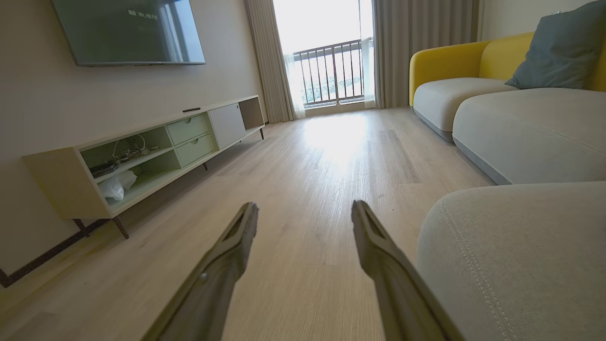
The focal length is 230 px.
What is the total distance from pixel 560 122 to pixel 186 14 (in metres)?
2.518

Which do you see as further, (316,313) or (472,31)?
(472,31)

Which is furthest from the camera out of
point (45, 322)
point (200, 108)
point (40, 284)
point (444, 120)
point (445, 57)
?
point (445, 57)

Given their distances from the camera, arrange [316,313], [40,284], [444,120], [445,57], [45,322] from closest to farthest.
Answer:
[316,313]
[45,322]
[40,284]
[444,120]
[445,57]

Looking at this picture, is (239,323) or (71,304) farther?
(71,304)

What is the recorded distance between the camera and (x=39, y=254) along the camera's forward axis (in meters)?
1.090

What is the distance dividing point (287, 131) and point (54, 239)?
7.320 feet

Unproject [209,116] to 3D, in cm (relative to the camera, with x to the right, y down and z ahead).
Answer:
(-70.2, -41.2, 178.6)

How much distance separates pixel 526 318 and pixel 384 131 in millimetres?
2082

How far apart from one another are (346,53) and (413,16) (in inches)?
36.25

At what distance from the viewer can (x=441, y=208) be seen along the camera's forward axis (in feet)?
1.476

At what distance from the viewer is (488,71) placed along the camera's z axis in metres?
2.019

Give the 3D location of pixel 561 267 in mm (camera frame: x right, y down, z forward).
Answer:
(293, 109, 253)

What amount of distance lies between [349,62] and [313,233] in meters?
3.123

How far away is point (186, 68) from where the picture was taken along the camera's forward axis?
2.090 m

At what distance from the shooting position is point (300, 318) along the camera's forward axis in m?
0.630

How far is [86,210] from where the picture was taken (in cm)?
110.1

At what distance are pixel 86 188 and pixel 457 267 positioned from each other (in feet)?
4.579

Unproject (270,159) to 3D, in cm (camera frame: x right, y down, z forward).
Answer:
(-26.7, -8.9, 197.3)

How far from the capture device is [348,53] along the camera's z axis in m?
3.367

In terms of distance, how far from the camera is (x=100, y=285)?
883 mm

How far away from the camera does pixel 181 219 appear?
50.10 inches
